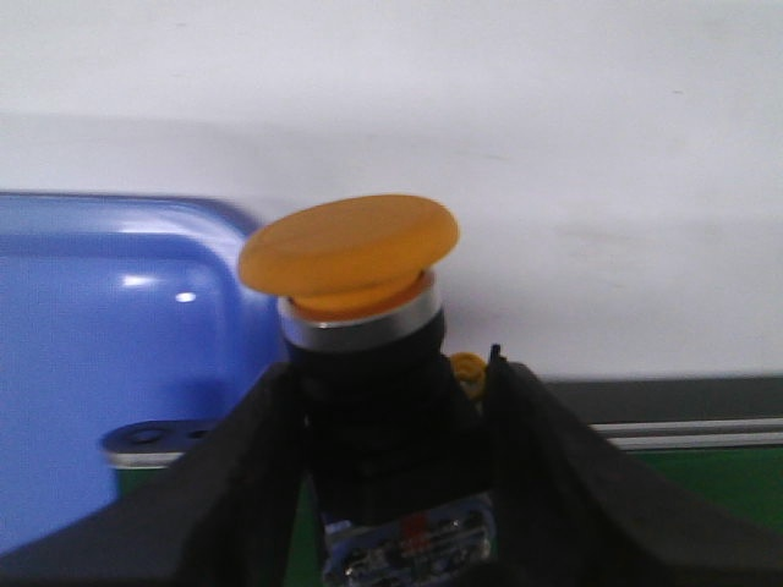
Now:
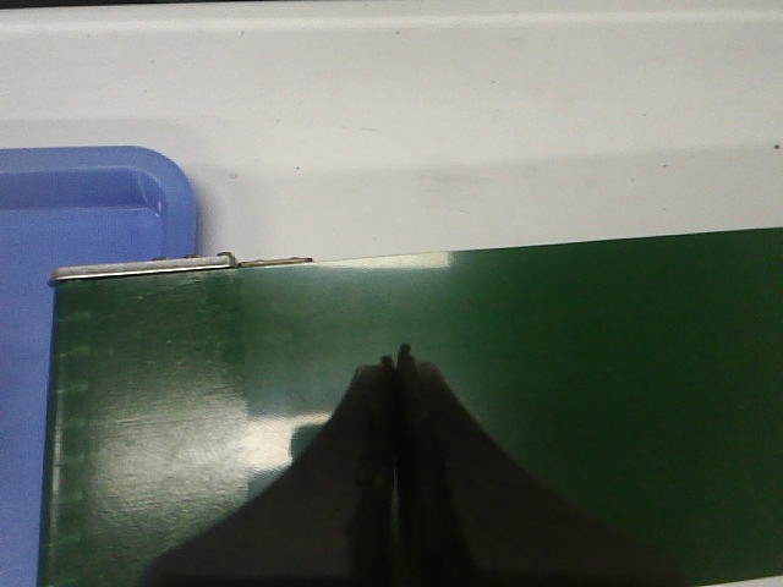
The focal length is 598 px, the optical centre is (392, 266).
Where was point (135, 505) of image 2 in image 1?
out of view
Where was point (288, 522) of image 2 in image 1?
on the gripper
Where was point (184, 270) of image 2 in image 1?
hidden
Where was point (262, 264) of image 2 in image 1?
hidden
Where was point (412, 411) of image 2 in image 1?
on the gripper
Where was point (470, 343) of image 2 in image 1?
hidden
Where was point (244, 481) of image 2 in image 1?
out of view
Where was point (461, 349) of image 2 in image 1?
hidden
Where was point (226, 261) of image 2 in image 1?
hidden
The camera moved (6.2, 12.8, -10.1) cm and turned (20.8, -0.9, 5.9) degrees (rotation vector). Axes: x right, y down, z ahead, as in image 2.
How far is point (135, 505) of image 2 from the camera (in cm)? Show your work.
Same point in image 1: out of view, so can't triangulate
Depth ≈ 23.2 cm
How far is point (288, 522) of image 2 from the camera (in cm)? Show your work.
Same point in image 1: it moves with the camera, so can't triangulate
Depth ≈ 6.5 cm
